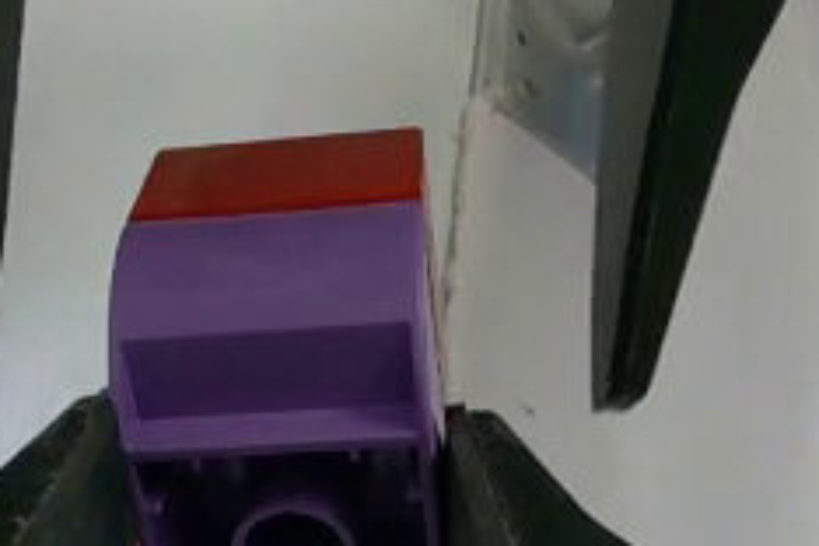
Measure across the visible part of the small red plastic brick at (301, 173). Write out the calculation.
Actual size: about 3.0 cm
Edge pixels: (146, 187), (421, 164)
Size in pixels = sqrt((421 - 146)^2 + (187 - 164)^2) = 276 px
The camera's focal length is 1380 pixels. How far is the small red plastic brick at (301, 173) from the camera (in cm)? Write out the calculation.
Depth = focal length * actual size / size in pixels = 1380 * 3.0 / 276 = 15.0 cm
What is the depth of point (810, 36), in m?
0.801
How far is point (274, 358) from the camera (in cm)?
13.6
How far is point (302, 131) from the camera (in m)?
0.473
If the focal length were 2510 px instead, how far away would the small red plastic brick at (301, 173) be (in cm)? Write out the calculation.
Depth = focal length * actual size / size in pixels = 2510 * 3.0 / 276 = 27.3 cm
